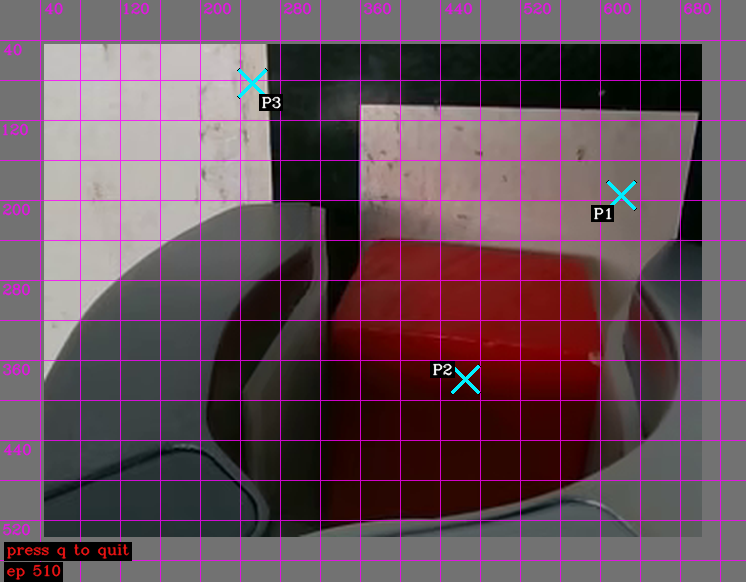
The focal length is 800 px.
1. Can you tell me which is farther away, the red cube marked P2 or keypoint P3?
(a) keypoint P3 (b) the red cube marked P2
a
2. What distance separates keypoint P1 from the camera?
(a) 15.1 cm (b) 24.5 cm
a
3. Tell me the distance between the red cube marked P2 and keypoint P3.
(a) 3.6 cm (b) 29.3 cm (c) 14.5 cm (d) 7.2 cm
d
